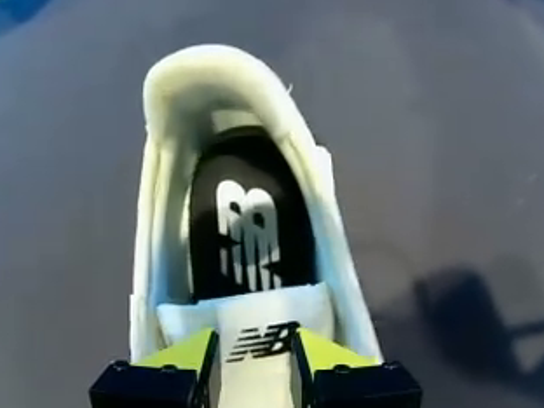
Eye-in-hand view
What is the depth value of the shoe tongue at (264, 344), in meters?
0.114
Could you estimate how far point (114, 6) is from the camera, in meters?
0.252
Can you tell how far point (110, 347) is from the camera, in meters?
0.203
